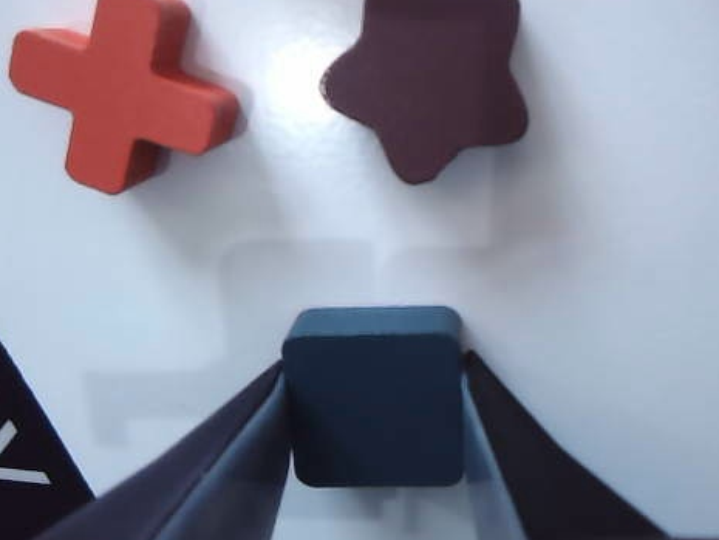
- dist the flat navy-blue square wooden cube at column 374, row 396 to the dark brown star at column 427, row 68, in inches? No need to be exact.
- 2 in
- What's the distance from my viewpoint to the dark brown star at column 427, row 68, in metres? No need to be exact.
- 0.11 m
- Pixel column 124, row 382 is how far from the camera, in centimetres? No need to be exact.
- 16 cm
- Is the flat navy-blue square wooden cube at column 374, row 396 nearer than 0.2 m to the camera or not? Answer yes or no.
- yes
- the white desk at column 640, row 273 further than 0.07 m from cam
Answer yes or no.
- yes
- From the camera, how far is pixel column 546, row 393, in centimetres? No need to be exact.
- 14 cm
